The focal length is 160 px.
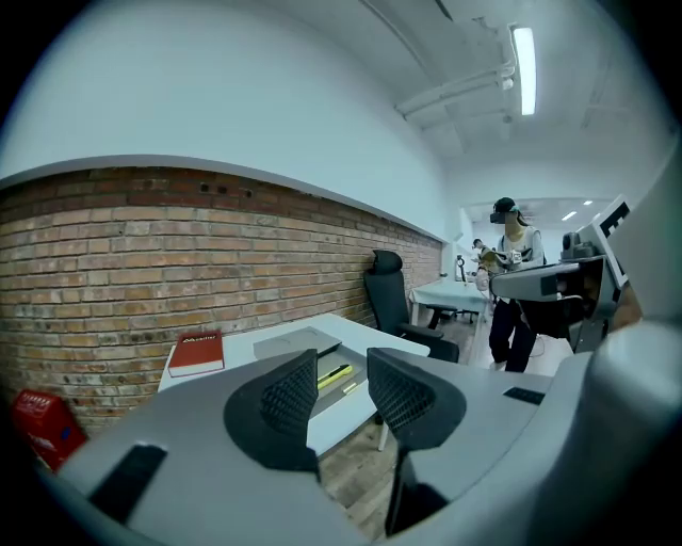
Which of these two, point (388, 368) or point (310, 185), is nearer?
point (388, 368)

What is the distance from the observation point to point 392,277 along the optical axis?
116.7 centimetres

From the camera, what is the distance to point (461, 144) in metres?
1.92

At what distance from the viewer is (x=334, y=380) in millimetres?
362

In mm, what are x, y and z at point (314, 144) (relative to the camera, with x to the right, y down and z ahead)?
(-135, -621, 655)

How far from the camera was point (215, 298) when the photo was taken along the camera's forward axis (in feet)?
1.77

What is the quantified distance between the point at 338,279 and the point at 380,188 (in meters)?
0.70

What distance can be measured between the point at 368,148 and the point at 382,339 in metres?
1.15

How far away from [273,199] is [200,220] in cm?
32.5

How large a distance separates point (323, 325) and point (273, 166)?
726 mm

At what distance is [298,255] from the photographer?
31.03 inches

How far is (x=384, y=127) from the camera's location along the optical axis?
1058mm

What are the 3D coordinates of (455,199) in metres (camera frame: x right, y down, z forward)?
(1.996, -1.287, 2.373)

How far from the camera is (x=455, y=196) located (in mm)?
2367

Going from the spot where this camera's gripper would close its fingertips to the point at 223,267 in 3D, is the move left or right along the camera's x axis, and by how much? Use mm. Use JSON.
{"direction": "left", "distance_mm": 484}

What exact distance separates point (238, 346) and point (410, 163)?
6.427 ft

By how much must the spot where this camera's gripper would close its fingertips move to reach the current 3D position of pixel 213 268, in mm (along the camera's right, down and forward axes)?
(-512, -70, 421)

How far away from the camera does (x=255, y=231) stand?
0.64 metres

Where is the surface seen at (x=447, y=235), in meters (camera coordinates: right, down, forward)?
(1.707, -0.612, 2.339)

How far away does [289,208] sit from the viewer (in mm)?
735

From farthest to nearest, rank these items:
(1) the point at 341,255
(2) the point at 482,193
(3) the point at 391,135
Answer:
(2) the point at 482,193 → (3) the point at 391,135 → (1) the point at 341,255

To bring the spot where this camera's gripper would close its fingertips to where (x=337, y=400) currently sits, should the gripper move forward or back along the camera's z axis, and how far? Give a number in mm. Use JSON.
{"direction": "forward", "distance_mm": 194}

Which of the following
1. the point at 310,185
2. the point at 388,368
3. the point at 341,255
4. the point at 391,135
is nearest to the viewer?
the point at 388,368

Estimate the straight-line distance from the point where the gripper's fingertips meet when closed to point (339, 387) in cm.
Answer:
28.5

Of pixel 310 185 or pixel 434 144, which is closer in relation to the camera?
pixel 310 185

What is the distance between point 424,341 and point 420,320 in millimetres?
1400

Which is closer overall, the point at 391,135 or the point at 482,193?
the point at 391,135
